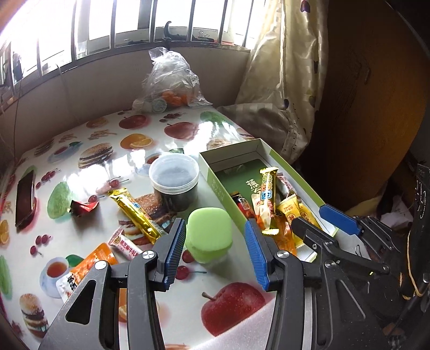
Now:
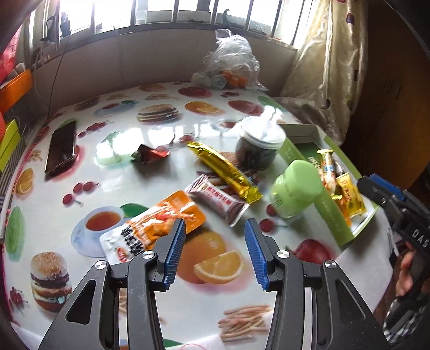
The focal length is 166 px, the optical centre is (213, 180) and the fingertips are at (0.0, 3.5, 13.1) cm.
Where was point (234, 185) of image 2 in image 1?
[147, 234]
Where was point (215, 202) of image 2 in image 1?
[127, 255]
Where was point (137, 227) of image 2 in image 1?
[76, 276]
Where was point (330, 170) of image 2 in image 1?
[267, 198]
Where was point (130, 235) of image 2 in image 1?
[73, 282]
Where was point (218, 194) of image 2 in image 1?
[129, 248]
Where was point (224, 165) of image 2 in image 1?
[136, 216]
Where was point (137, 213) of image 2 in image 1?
[77, 263]
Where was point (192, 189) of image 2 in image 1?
[111, 241]
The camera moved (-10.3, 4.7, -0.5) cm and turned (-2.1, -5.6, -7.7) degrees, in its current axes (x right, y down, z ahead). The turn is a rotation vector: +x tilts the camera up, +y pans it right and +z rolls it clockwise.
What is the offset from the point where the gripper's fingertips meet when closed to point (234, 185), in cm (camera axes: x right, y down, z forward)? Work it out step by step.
Match in image 1: (147, 234)
Lens distortion: too large to triangulate
Depth by eye ≈ 21.3 cm
Right of the camera = (x - centre x) · depth / focal length = (234 - 213) · 21.3 / 166 = 2.7 cm
Down from the camera = (y - centre y) · depth / focal length = (185 - 180) · 21.3 / 166 = 0.6 cm
From the fingertips = (right, down, depth) - fingertips = (2.7, 0.6, 21.3) - (0.0, 3.5, 13.1) = (2.7, -2.9, 8.2) cm
If I closed now, would that point be between the fingertips? no
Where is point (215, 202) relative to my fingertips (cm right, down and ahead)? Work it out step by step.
Match in image 1: (127, 255)
Lens distortion: too large to triangulate
Depth by eye ≈ 18.8 cm
Right of the camera = (x - centre x) · depth / focal length = (215 - 213) · 18.8 / 166 = 0.2 cm
Down from the camera = (y - centre y) · depth / focal length = (202 - 180) · 18.8 / 166 = 2.5 cm
From the fingertips = (right, down, depth) - fingertips = (0.2, 2.5, 18.8) - (0.0, 3.5, 13.1) = (0.2, -1.0, 5.7) cm
If I closed now, would that point be between the fingertips? no
